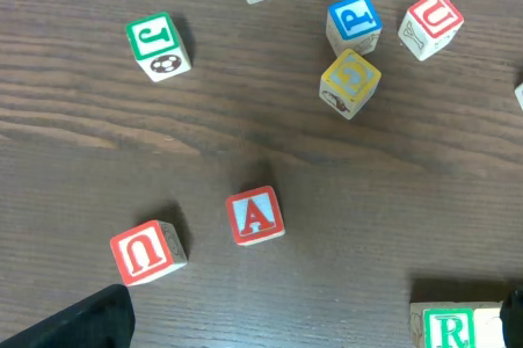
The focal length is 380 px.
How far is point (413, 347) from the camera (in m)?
0.246
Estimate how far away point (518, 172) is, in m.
0.272
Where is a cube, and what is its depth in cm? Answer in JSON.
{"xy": [434, 19], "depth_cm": 26.2}
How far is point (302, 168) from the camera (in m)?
0.268
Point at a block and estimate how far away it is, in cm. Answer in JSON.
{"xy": [158, 50], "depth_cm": 25.1}
